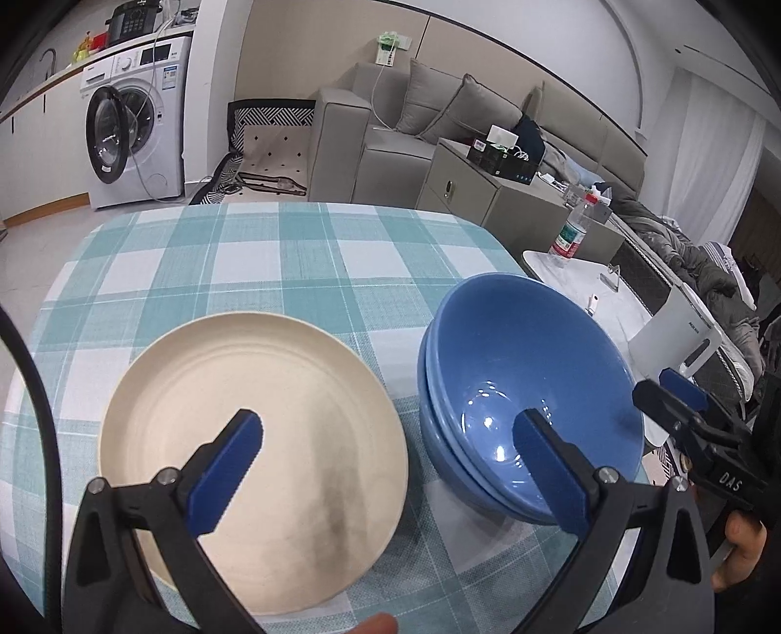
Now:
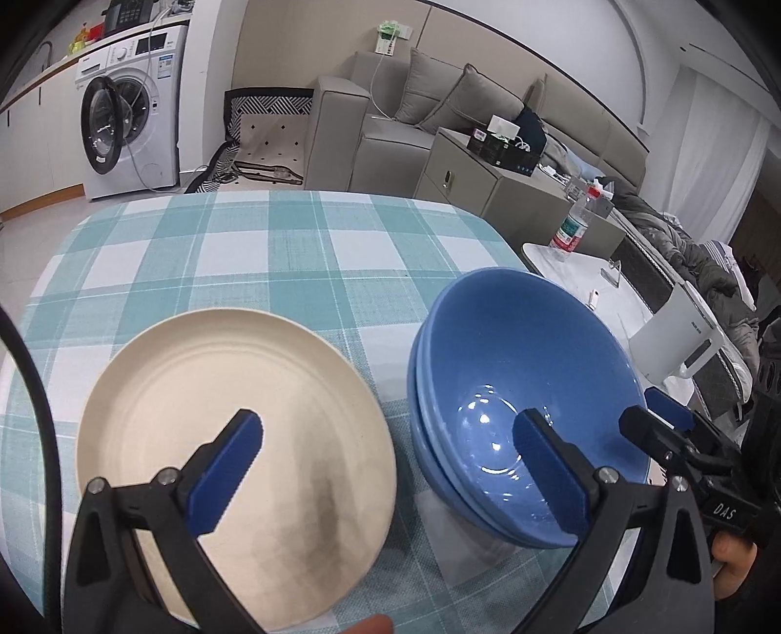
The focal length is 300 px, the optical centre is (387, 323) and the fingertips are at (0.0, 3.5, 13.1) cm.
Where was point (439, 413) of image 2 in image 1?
[450, 406]
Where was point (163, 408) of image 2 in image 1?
[181, 409]
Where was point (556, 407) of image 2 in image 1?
[555, 403]
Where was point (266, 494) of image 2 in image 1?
[280, 487]
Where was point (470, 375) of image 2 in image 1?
[474, 372]
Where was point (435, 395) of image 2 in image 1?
[445, 389]
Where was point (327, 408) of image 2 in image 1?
[341, 404]
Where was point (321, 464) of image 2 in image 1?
[334, 458]
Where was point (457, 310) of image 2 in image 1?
[460, 313]
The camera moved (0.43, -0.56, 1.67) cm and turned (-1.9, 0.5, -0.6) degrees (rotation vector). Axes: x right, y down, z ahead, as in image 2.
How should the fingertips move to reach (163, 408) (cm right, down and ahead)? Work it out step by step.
Same point in image 1: (181, 409)
Lens distortion: too large to triangulate
Estimated depth ≈ 15.6 cm
Right of the camera ≈ -15.3 cm
Down from the camera ≈ 5.8 cm
From the fingertips = (right, down, depth) − fingertips = (-15.3, 5.8, 15.6) − (0.0, 3.5, 13.1) = (-15.3, 2.3, 2.5) cm
Would closing now pinch that exact spot? no
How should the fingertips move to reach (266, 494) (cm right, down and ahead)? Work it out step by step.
Same point in image 1: (280, 487)
Lens distortion: too large to triangulate
Estimated depth ≈ 14.5 cm
Right of the camera ≈ -7.1 cm
Down from the camera ≈ 10.0 cm
From the fingertips = (right, down, depth) − fingertips = (-7.1, 10.0, 14.5) − (0.0, 3.5, 13.1) = (-7.1, 6.5, 1.4) cm
Would closing now pinch that exact spot? no
